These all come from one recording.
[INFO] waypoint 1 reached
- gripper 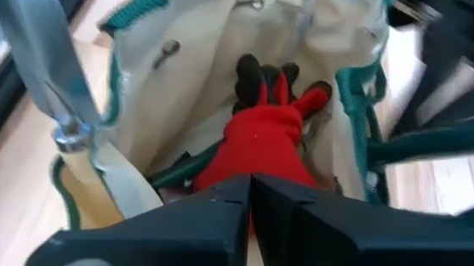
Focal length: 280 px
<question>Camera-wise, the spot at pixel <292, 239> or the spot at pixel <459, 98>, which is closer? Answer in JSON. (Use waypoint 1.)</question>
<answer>{"answer": "spot at pixel <292, 239>"}</answer>
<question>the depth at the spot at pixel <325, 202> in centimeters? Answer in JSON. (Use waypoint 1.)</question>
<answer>{"answer_cm": 6.6}</answer>
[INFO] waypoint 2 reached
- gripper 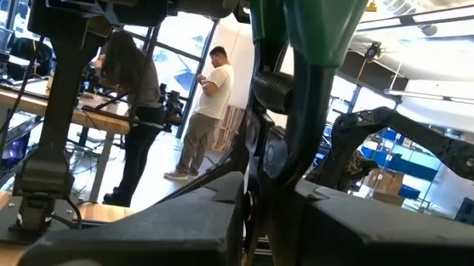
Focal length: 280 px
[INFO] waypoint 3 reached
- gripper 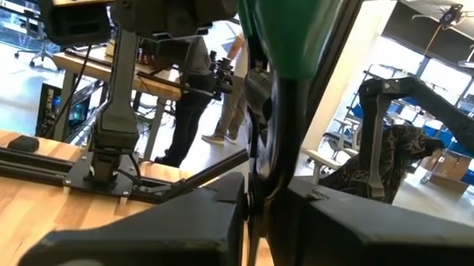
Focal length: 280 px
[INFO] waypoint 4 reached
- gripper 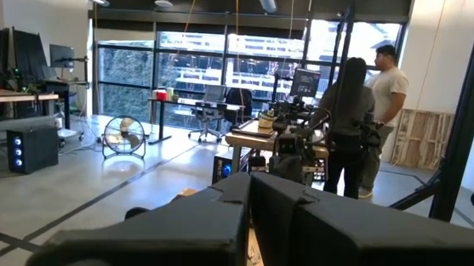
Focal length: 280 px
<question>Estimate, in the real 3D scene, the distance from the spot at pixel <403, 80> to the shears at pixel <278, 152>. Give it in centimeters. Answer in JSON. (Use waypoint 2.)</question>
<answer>{"answer_cm": 663.2}</answer>
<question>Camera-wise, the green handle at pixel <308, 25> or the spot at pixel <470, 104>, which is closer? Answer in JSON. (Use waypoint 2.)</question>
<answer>{"answer": "green handle at pixel <308, 25>"}</answer>
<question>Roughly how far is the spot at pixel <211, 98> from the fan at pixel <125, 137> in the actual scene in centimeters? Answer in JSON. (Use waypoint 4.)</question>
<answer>{"answer_cm": 171.1}</answer>
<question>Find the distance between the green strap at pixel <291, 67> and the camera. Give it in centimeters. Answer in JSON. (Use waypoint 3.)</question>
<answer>{"answer_cm": 5.9}</answer>
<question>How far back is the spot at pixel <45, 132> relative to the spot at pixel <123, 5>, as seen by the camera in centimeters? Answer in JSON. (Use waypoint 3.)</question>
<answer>{"answer_cm": 200.4}</answer>
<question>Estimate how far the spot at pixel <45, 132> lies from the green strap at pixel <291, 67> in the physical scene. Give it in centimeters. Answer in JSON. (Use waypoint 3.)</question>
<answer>{"answer_cm": 266.3}</answer>
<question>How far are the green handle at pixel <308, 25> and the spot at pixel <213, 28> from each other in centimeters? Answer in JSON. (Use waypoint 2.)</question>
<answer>{"answer_cm": 490.1}</answer>
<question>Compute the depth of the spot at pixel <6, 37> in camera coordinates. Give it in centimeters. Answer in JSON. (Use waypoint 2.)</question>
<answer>{"answer_cm": 357.6}</answer>
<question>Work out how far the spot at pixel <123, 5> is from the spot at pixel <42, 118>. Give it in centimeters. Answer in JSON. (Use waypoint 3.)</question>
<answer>{"answer_cm": 250.3}</answer>
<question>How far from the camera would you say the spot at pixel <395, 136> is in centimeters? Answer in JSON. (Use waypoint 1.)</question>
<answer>{"answer_cm": 17.4}</answer>
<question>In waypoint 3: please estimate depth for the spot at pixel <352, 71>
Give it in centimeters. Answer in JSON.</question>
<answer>{"answer_cm": 446.0}</answer>
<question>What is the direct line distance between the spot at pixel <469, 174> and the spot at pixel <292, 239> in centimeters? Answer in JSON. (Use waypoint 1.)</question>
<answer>{"answer_cm": 32.7}</answer>
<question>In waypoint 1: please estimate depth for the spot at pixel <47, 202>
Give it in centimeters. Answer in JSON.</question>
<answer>{"answer_cm": 20.2}</answer>
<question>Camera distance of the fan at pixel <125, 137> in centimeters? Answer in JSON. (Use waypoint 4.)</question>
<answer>{"answer_cm": 406.9}</answer>
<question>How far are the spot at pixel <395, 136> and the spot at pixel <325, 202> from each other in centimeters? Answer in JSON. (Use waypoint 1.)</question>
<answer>{"answer_cm": 13.3}</answer>
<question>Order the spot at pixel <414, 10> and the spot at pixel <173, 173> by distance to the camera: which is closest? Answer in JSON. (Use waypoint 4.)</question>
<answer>{"answer": "spot at pixel <173, 173>"}</answer>
